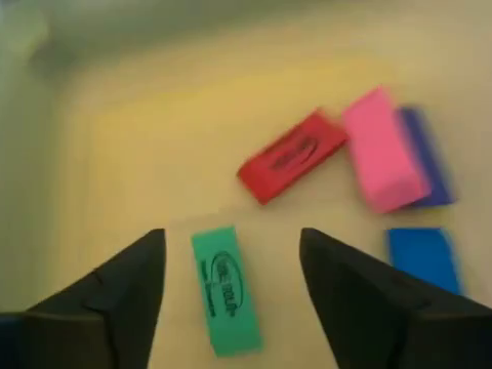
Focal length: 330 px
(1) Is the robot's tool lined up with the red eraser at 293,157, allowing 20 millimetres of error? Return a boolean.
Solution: False
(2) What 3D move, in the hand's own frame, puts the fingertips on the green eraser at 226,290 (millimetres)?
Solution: You'd move 2 millimetres left, 29 millimetres down and 15 millimetres forward.
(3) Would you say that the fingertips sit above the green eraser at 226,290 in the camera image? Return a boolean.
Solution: True.
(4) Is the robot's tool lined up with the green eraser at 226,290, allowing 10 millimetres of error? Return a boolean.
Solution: False
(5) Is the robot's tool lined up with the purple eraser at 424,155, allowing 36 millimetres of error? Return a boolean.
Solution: False
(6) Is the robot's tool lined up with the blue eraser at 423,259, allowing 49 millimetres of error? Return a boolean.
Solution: False
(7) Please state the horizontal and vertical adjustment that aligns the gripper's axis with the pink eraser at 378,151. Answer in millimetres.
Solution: To line the gripper up with the pink eraser at 378,151 in its own frame, it should move 62 millimetres right and 23 millimetres up.
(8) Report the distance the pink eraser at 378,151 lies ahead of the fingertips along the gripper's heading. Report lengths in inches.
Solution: The pink eraser at 378,151: 1.5 inches.
